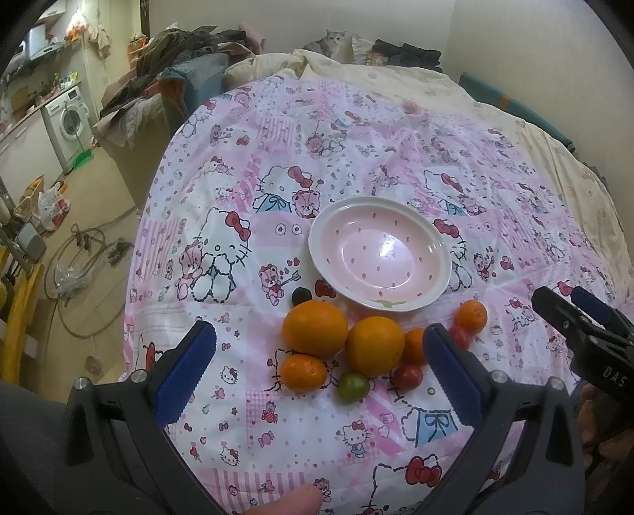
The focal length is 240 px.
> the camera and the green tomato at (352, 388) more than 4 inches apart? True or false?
true
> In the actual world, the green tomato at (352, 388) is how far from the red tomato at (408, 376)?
0.06 meters
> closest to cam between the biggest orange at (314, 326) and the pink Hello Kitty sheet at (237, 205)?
the biggest orange
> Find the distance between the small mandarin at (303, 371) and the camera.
0.20 meters
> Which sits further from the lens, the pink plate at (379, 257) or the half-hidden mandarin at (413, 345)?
the pink plate
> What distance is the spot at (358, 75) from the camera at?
0.98 meters
